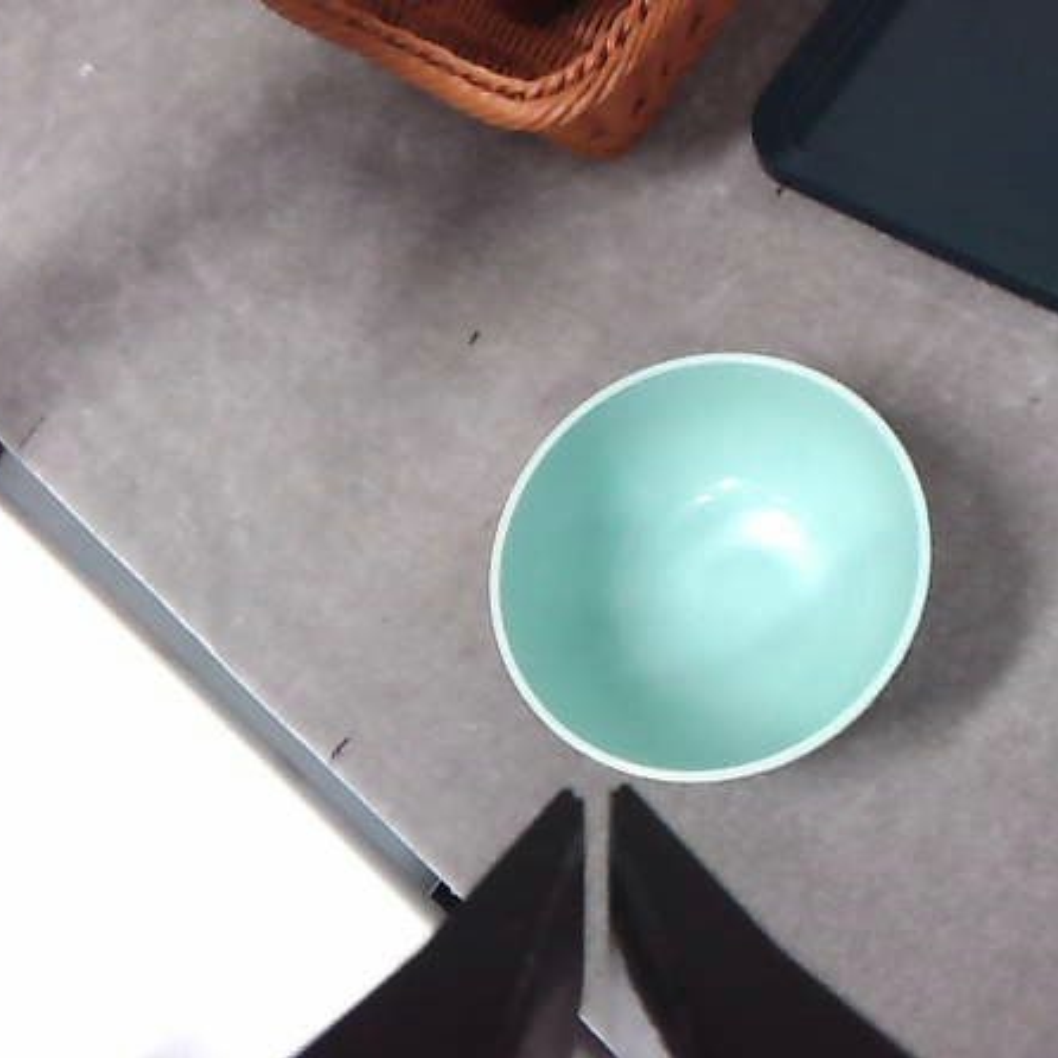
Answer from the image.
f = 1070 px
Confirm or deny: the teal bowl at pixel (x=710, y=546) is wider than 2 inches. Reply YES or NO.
YES
